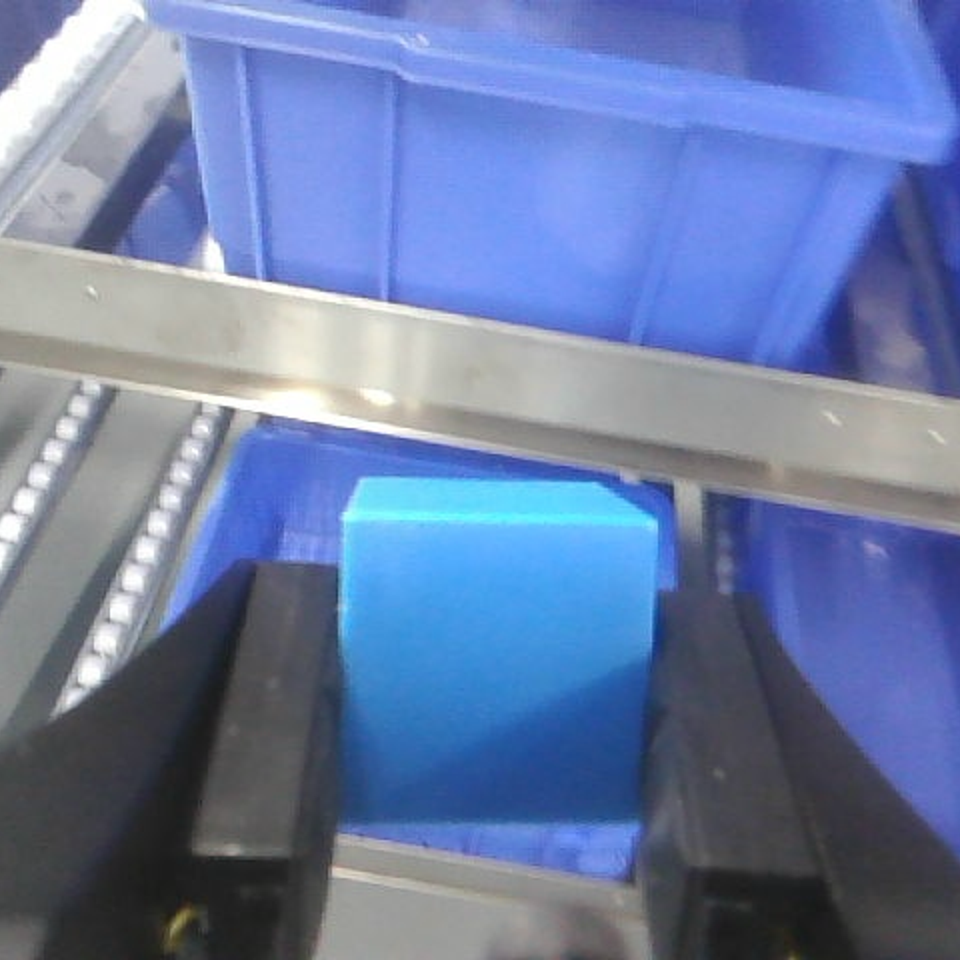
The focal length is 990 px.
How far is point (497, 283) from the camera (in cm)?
52.4
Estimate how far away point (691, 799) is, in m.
0.083
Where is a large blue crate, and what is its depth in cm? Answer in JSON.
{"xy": [667, 171], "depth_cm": 45.8}
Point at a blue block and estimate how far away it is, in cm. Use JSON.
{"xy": [499, 601], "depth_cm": 10.6}
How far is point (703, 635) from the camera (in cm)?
10.6
